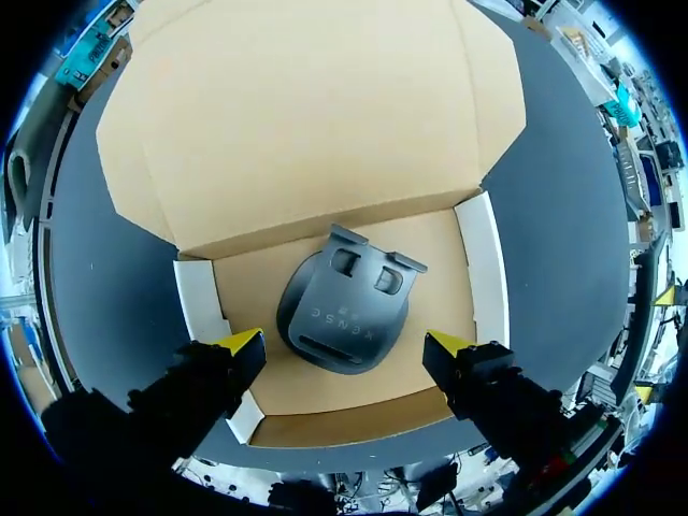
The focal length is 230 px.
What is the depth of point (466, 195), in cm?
12.2
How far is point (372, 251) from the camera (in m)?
0.126
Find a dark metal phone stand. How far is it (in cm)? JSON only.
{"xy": [346, 310], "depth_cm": 12.6}
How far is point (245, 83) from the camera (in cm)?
7.3
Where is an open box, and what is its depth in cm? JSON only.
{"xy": [481, 263], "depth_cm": 12.8}
